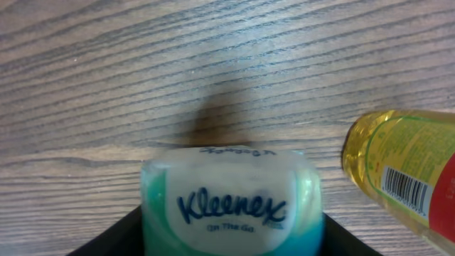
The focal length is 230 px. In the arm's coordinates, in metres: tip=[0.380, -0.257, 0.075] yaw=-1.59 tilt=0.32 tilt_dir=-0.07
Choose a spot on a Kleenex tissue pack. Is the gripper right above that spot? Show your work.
Kleenex tissue pack: pixel (231, 196)
Where the gripper would land: (225, 210)
Gap right in the image ≈ 0.002 m
Gap up in the image ≈ 0.018 m
Image right, in the arm's axes = (cos(yaw), sin(yaw)) = (cos(-1.59), sin(-1.59)) = (-0.019, -1.000)
Image up, in the arm's axes = (-sin(yaw), cos(yaw)) = (1.000, -0.019)
Move = gap right × image right + gap up × image up = 0.002 × (-0.019, -1.000) + 0.018 × (1.000, -0.019) = (0.018, -0.002) m
Target = tip + move = (0.380, -0.257) + (0.018, -0.002) = (0.398, -0.259) m
Length of the move = √(0.018² + (-0.002)²) = 0.018 m
Lined up (within 0.02 m)? 0.018 < 0.02, so yes
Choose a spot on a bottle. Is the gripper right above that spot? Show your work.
Bottle: pixel (399, 150)
Where the gripper would land: (225, 210)
Gap right in the image ≈ 0.093 m
Gap up in the image ≈ 0.020 m
Image right, in the arm's axes = (cos(yaw), sin(yaw)) = (cos(-1.59), sin(-1.59)) = (-0.019, -1.000)
Image up, in the arm's axes = (-sin(yaw), cos(yaw)) = (1.000, -0.019)
Move = gap right × image right + gap up × image up = 0.093 × (-0.019, -1.000) + 0.020 × (1.000, -0.019) = (0.018, -0.093) m
Target = tip + move = (0.380, -0.257) + (0.018, -0.093) = (0.398, -0.350) m
Length of the move = √(0.018² + (-0.093)²) = 0.095 m
Lined up (within 0.02 m)? 0.095 ≥ 0.02, so no
